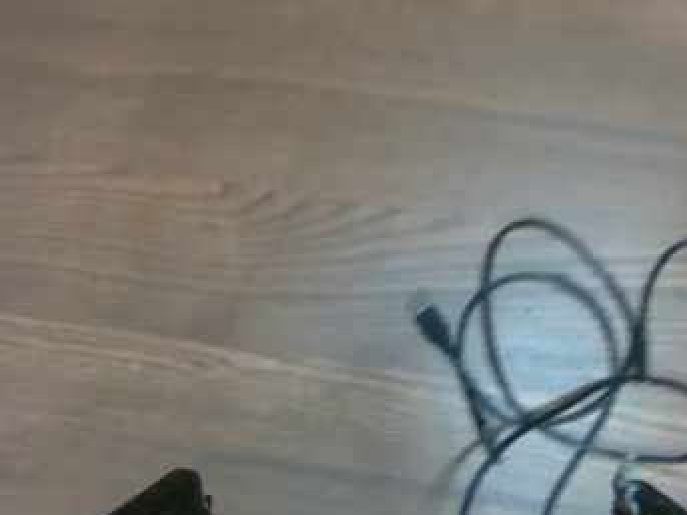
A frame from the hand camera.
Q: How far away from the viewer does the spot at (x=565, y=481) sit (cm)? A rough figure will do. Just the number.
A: 43
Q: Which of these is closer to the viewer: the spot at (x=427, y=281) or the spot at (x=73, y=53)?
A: spot at (x=427, y=281)
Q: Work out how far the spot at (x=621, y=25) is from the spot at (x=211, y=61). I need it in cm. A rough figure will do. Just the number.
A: 33
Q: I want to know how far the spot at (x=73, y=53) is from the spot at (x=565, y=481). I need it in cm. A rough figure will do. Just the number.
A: 50
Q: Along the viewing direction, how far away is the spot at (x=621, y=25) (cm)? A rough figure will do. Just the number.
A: 51
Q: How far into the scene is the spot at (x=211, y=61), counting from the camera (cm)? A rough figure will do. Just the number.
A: 54
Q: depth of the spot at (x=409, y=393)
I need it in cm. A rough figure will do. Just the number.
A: 46
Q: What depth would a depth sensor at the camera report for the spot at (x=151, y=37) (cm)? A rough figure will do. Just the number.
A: 55
